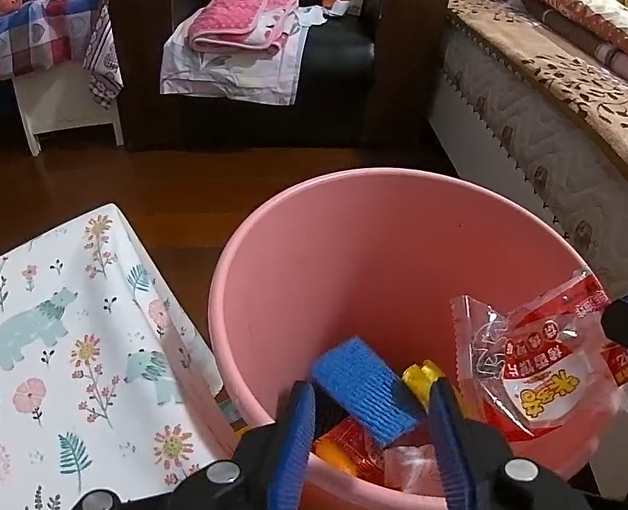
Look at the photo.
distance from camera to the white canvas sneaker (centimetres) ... Not in this picture
the spot at (x=429, y=367) observed depth (centimetres) ... 30.8
pixel of the blue ribbed block ... (x=365, y=388)
